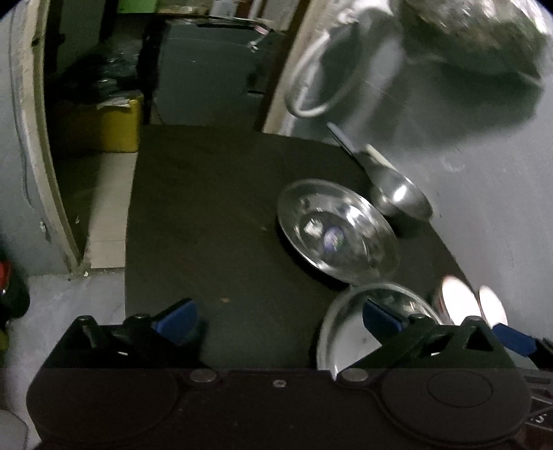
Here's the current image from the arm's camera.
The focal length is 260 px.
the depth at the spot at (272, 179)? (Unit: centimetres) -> 35.2 centimetres.
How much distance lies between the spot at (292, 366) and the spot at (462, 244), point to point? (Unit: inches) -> 15.0 inches.
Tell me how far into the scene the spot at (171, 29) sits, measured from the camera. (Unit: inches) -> 24.6 inches.
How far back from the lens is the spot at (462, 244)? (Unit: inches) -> 14.9 inches.
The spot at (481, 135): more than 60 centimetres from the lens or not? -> No.
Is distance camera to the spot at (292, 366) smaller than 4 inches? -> No.
